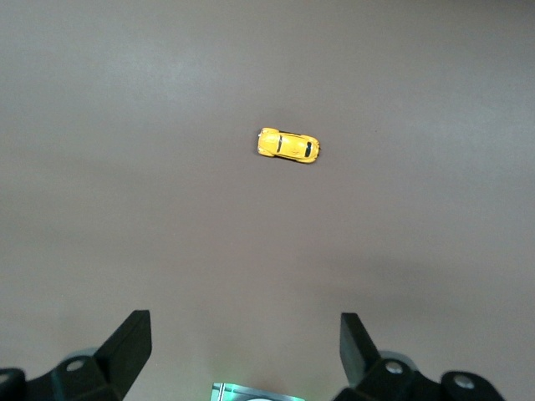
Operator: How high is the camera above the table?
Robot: The camera is at 59.1 centimeters.
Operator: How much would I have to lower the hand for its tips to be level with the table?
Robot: The drop is 44.0 centimeters.
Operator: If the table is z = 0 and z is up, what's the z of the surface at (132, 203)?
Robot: It's 0.0 centimeters up.
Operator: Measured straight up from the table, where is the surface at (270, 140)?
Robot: Its height is 2.8 centimeters.
